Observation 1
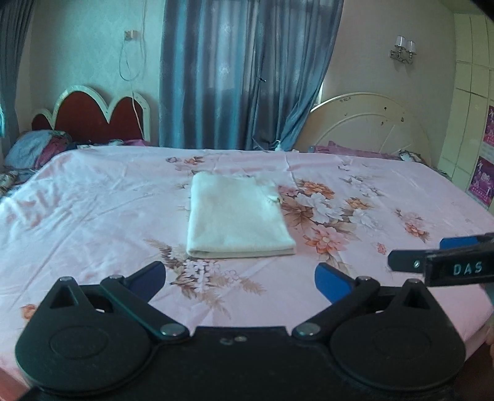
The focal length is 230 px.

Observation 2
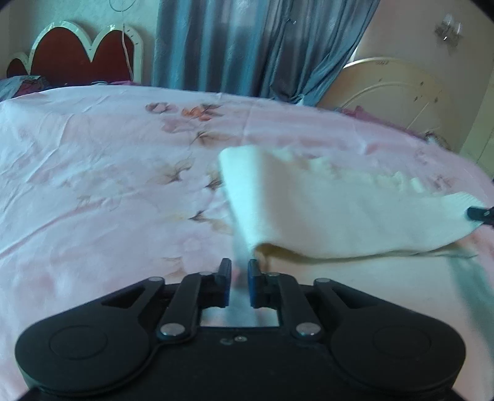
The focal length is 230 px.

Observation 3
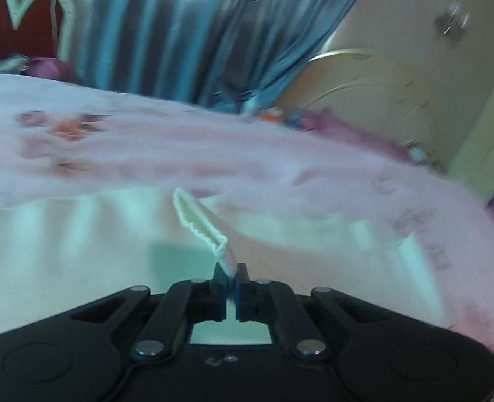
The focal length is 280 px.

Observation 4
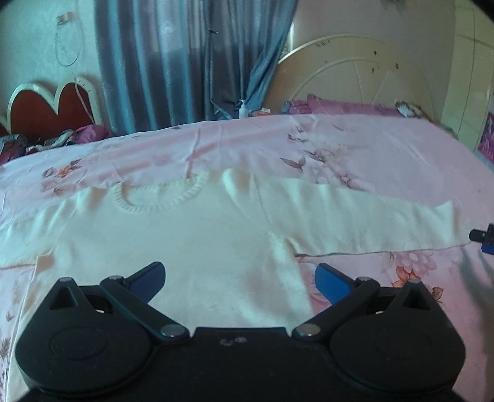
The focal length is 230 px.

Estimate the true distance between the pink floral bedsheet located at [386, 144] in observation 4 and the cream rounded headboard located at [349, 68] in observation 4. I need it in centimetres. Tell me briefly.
They're about 135.8 cm apart.
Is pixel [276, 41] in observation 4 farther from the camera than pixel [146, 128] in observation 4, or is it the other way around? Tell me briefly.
That's pixel [146, 128] in observation 4.
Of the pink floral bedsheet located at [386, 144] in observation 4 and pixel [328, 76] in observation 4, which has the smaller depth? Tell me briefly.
That's the pink floral bedsheet located at [386, 144] in observation 4.
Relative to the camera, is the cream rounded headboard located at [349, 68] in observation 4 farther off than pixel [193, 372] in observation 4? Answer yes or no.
Yes
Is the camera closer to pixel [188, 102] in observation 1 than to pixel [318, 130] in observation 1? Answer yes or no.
Yes
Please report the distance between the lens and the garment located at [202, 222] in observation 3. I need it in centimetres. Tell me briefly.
Approximately 15.8 cm.
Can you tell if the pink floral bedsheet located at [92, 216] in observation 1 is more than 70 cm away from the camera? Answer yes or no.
No
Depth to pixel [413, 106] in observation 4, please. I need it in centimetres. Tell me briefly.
Its depth is about 149.9 cm.
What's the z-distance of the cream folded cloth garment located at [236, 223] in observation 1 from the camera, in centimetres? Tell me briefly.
43.4 cm or so.
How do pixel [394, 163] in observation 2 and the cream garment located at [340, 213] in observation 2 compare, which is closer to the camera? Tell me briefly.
The cream garment located at [340, 213] in observation 2 is the nearer one.
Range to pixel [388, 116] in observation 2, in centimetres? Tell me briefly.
About 149.6 cm from the camera.
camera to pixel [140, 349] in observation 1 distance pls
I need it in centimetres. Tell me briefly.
4.9 cm from the camera.
